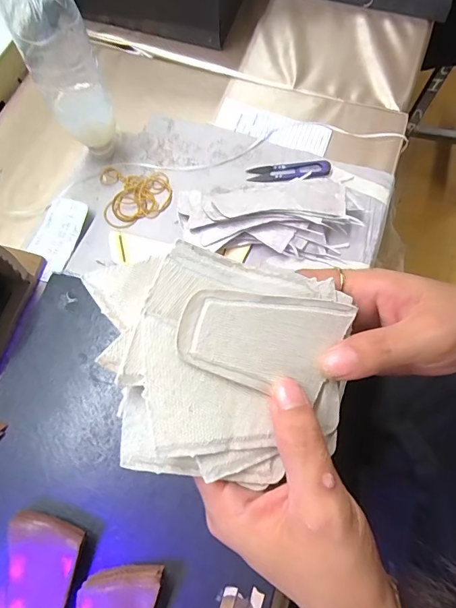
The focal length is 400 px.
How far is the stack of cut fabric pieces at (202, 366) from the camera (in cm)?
18.3
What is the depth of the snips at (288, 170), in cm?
49.6
